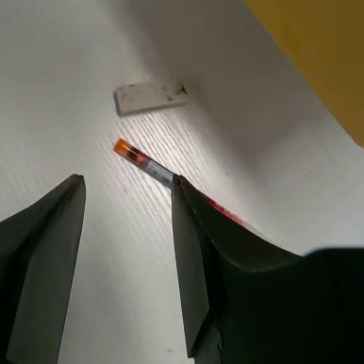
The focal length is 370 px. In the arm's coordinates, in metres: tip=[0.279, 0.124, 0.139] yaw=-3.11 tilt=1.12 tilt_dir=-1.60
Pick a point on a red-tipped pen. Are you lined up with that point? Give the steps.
Red-tipped pen: at (147, 164)
Spot straight below the gripper: (115, 205)
Error right in the image ≈ 0.023 m
Error up in the image ≈ 0.029 m
Image right, in the arm's axes = (cos(yaw), sin(yaw)) = (cos(-3.11), sin(-3.11)) = (-1.000, -0.032)
Image up, in the arm's axes = (-sin(yaw), cos(yaw)) = (0.032, -1.000)
Move = error right · image right + error up · image up = 0.023 · (-1.000, -0.032) + 0.029 · (0.032, -1.000) = (-0.022, -0.030) m
Goal = tip + move = (0.279, 0.124) + (-0.022, -0.030) = (0.257, 0.094) m
Distance to move = √((-0.022)² + (-0.030)²) = 0.037 m
Lined up (within 0.02 m)? 0.037 ≥ 0.02, so no
